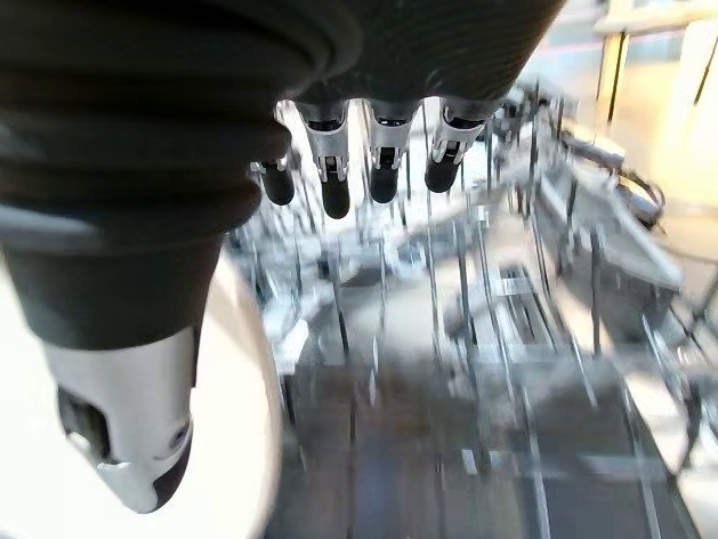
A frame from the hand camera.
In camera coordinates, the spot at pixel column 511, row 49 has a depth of 2.7 in.
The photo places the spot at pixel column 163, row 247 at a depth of 1.7 in.
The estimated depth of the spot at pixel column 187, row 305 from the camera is 2.1 in.
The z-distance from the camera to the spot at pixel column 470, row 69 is 3.0 in.
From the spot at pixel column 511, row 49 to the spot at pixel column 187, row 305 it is 2.8 in.
